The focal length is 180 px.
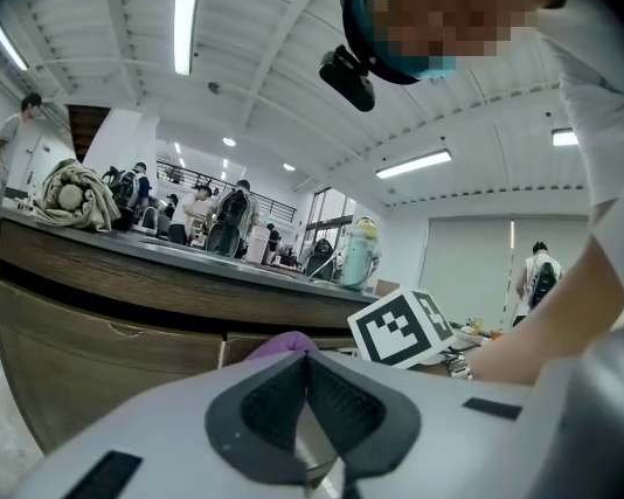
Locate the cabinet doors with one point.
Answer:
[98, 342]

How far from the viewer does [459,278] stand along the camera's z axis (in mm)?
2772

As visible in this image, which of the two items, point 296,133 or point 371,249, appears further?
point 296,133

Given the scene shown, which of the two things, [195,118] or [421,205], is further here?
[421,205]

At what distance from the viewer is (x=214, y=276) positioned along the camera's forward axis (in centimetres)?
18.9

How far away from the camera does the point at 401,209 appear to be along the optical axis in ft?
13.445

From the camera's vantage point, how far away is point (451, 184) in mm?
2732

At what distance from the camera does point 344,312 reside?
0.301 metres

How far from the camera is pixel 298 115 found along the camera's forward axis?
223.9cm

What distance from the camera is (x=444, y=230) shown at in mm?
3247

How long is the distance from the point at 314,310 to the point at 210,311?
0.501 ft

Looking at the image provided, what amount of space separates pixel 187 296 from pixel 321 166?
363.1cm

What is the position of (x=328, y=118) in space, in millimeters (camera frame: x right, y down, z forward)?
(259, -1843, 2213)

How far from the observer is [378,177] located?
3.297m

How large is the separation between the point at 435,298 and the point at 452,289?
0.383 m

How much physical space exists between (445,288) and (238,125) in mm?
4634

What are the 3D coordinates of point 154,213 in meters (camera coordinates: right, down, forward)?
(-2.389, -0.612, 2.127)

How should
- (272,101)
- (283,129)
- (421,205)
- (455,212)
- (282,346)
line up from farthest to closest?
(421,205)
(455,212)
(283,129)
(272,101)
(282,346)
